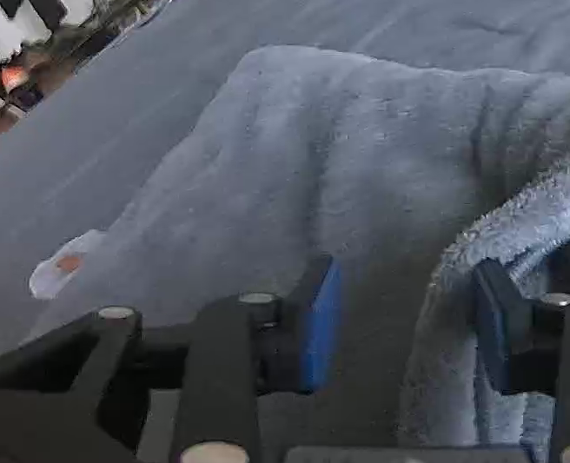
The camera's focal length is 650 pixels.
* **the grey-blue fleece garment seen at (x=412, y=142) observed depth:** 24.8 cm
* **straight-line distance the grey-blue fleece garment seen at (x=412, y=142) to the spot at pixel (x=163, y=373):** 17.8 cm
* **the spot at pixel (x=425, y=181) camera depth:** 23.4 cm
* **range to the spot at pixel (x=163, y=373):** 9.4 cm
* **additional distance the spot at pixel (x=438, y=105) beyond the spot at pixel (x=523, y=243):** 11.5 cm
* **camera range to the spot at pixel (x=195, y=459):** 6.6 cm
